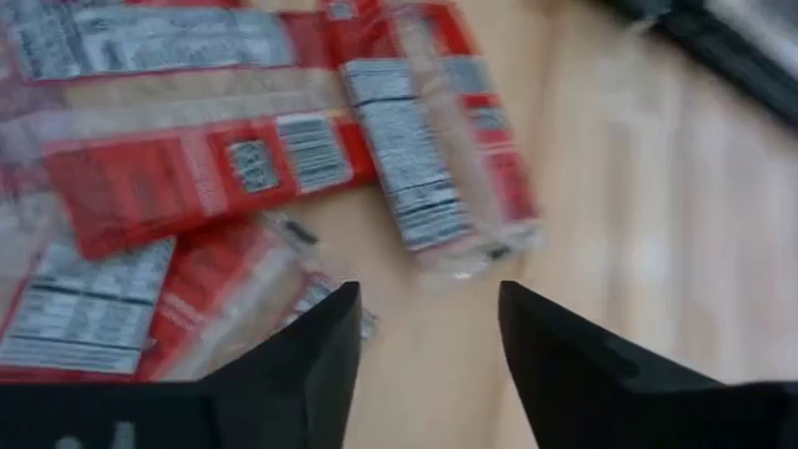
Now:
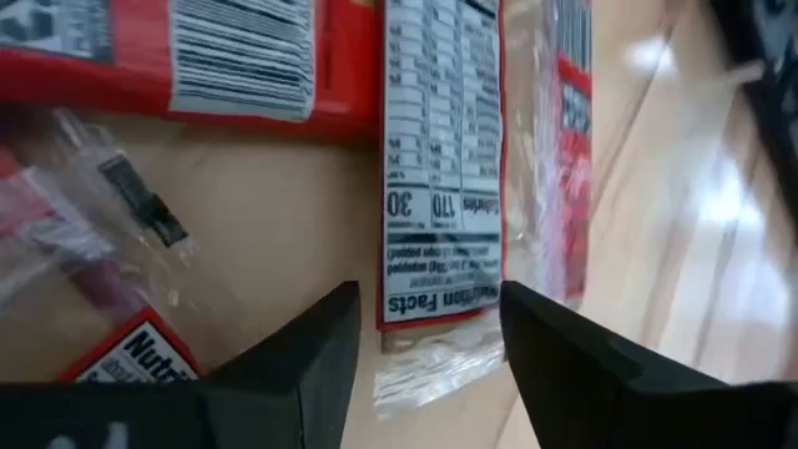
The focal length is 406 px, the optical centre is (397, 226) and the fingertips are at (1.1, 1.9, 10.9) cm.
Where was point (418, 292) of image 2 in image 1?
[423, 234]
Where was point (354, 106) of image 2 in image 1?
[364, 166]
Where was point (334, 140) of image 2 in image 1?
[363, 184]
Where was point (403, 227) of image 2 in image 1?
[402, 209]
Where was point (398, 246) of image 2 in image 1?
[407, 217]
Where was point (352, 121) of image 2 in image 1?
[366, 173]
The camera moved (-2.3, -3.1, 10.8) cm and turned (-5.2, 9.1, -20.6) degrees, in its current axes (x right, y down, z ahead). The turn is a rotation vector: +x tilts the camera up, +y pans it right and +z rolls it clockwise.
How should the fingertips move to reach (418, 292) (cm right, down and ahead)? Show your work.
Match in image 1: (423, 234)
Lens distortion: small
With the camera's turn undone = (423, 234) rotated by (5.2, -9.1, 20.6) degrees = (362, 195)
Disparity in y = 195 - 292 = -97 px
Pixels from centre = 195 - 226 = -31 px
Depth = (focal length * move down - pixels from centre * move ahead) / disparity = (406 * (-3.1) - (-31) * 10.8) / (-97) = (-1258.6 - (-334.8)) / (-97) = -923.8 / (-97) = 9.5 cm
Right of the camera = (x - centre x) * depth / focal length = (418 - 397) * 9.5 / 406 = 0.5 cm
Down from the camera = (y - centre y) * depth / focal length = (292 - 226) * 9.5 / 406 = 1.5 cm
Offset = (right, down, depth) - fingertips = (0.5, 1.5, 9.5) - (1.1, 1.9, 10.9) = (-0.6, -0.4, -1.4) cm
Between the fingers? yes
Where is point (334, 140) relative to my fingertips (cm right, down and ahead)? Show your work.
Match in image 1: (363, 184)
Lens distortion: small
With the camera's turn undone = (363, 184) rotated by (5.2, -9.1, 20.6) degrees = (322, 124)
Disparity in y = 124 - 140 = -16 px
Pixels from centre = 124 - 226 = -102 px
Depth = (focal length * move down - pixels from centre * move ahead) / disparity = (406 * (-3.1) - (-102) * 10.8) / (-16) = (-1258.6 - (-1101.6)) / (-16) = -157 / (-16) = 9.8 cm
Right of the camera = (x - centre x) * depth / focal length = (334 - 397) * 9.8 / 406 = -1.5 cm
Down from the camera = (y - centre y) * depth / focal length = (140 - 226) * 9.8 / 406 = -2.1 cm
Offset = (right, down, depth) - fingertips = (-1.5, -2.1, 9.8) - (1.1, 1.9, 10.9) = (-2.6, -4.0, -1.1) cm
Between the fingers? no
